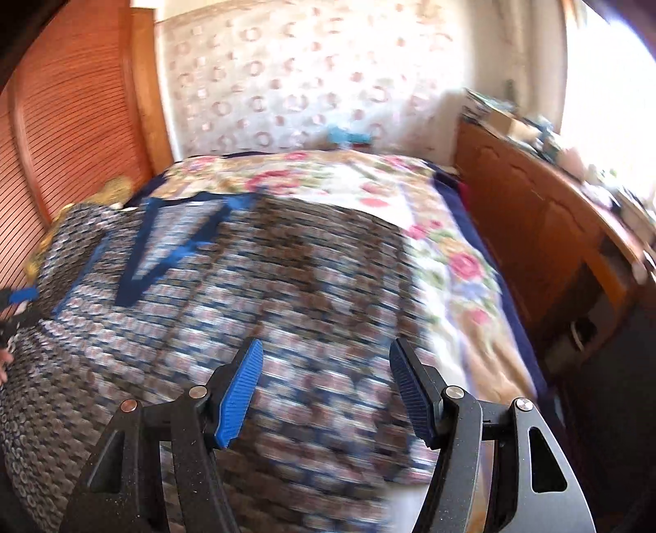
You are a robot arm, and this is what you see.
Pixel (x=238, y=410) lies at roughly 0.08 m from the camera.
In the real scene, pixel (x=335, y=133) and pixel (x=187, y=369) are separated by 1.92 m, point to point.
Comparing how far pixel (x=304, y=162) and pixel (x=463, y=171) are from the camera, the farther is pixel (x=463, y=171).
